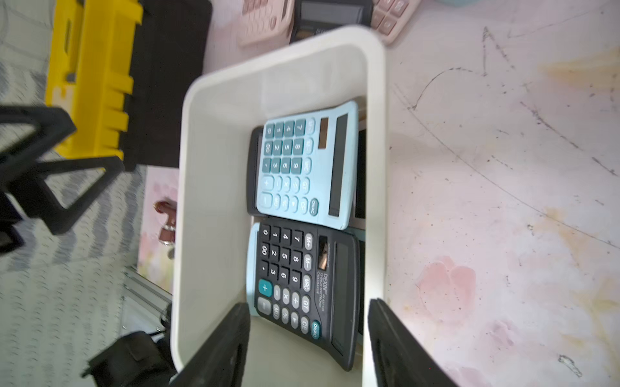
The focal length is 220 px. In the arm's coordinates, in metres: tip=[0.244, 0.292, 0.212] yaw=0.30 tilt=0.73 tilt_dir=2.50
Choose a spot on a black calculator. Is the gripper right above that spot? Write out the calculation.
Black calculator: pixel (302, 284)
Where the gripper would land: (382, 249)
Offset right in the image ≈ -0.076 m
Offset up in the image ≈ -0.034 m
Image right, in the arm's axes = (cos(yaw), sin(yaw)) = (cos(0.30), sin(0.30)) = (0.955, 0.296)
Image up, in the arm's axes = (-sin(yaw), cos(yaw)) = (-0.296, 0.955)
Move = offset right × image right + offset up × image up = -0.076 × (0.955, 0.296) + (-0.034) × (-0.296, 0.955) = (-0.063, -0.055) m
Goal = tip + move = (0.244, 0.292) + (-0.063, -0.055) = (0.181, 0.237) m
Length of the move = √((-0.063)² + (-0.055)²) = 0.084 m
Lined up (within 0.02 m)? 0.084 ≥ 0.02, so no
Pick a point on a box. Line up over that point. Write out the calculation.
Box: pixel (211, 168)
Where the gripper would land: (382, 249)
Offset right in the image ≈ -0.177 m
Offset up in the image ≈ 0.091 m
Image right, in the arm's axes = (cos(yaw), sin(yaw)) = (cos(0.30), sin(0.30)) = (0.955, 0.296)
Image up, in the arm's axes = (-sin(yaw), cos(yaw)) = (-0.296, 0.955)
Move = offset right × image right + offset up × image up = -0.177 × (0.955, 0.296) + 0.091 × (-0.296, 0.955) = (-0.196, 0.035) m
Goal = tip + move = (0.244, 0.292) + (-0.196, 0.035) = (0.048, 0.327) m
Length of the move = √((-0.196)² + 0.035²) = 0.199 m
Lined up to begin with (within 0.02 m)? 0.199 ≥ 0.02, so no
